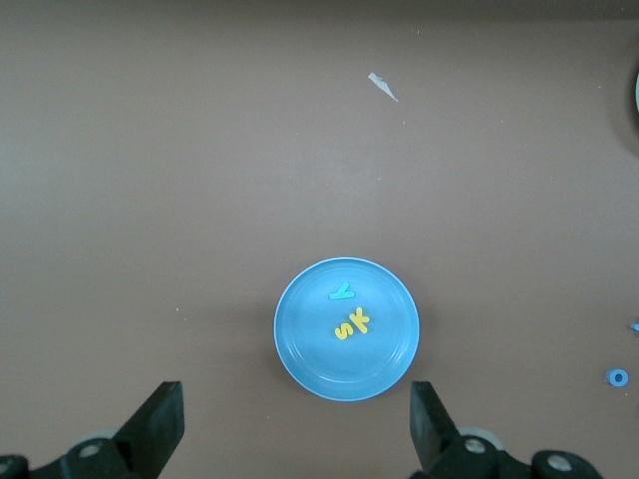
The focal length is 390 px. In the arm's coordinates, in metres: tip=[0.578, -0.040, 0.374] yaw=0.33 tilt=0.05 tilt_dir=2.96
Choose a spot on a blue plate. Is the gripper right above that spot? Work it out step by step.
Blue plate: pixel (346, 318)
Going straight down, the gripper lands at: (327, 272)
Gap right in the picture ≈ 0.025 m
Gap up in the picture ≈ -0.067 m
Picture right, in the arm's axes = (cos(yaw), sin(yaw)) = (cos(0.33), sin(0.33)) = (0.946, 0.324)
Picture up, in the arm's axes = (-sin(yaw), cos(yaw)) = (-0.324, 0.946)
Move = gap right × picture right + gap up × picture up = 0.025 × (0.946, 0.324) + (-0.067) × (-0.324, 0.946) = (0.045, -0.055) m
New position = tip + move = (0.578, -0.040) + (0.045, -0.055) = (0.623, -0.095) m
Length of the move = √(0.045² + (-0.055)²) = 0.071 m
Lined up (within 0.02 m)? 0.071 ≥ 0.02, so no
